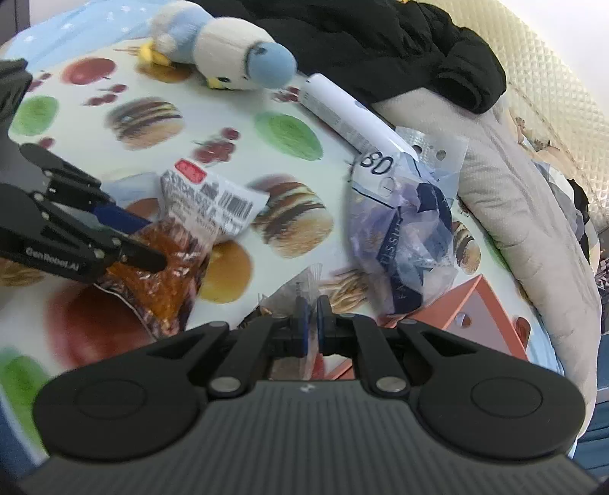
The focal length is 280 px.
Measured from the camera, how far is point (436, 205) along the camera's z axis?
26.2 centimetres

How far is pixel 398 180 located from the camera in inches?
11.52

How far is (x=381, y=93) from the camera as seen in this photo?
0.460 metres

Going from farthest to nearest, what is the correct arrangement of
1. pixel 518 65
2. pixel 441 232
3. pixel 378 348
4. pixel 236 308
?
pixel 518 65
pixel 441 232
pixel 236 308
pixel 378 348

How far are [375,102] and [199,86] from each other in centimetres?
30.7

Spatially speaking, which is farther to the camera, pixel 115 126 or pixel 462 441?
pixel 115 126

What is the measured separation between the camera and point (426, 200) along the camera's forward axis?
0.268 m

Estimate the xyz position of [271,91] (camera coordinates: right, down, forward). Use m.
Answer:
(-0.061, -0.234, 0.412)

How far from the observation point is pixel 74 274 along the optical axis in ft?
0.392

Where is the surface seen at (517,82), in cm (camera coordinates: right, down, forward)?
(115.8, -85.5, 106.6)

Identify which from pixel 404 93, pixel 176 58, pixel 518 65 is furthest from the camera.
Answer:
pixel 518 65

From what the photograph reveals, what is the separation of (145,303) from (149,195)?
0.119 meters

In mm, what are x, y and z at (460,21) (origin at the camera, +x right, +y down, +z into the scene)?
(883, -1252, 1102)

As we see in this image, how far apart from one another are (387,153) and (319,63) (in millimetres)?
235

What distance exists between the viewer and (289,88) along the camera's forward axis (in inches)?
17.16

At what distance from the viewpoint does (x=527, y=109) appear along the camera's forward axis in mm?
1100

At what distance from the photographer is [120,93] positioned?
0.979ft

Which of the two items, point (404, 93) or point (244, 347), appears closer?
point (244, 347)

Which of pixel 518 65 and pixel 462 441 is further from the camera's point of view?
pixel 518 65

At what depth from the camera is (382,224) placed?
0.930 ft

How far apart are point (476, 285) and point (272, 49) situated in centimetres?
34.6

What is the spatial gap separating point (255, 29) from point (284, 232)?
276 millimetres

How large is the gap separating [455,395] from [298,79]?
1.729ft
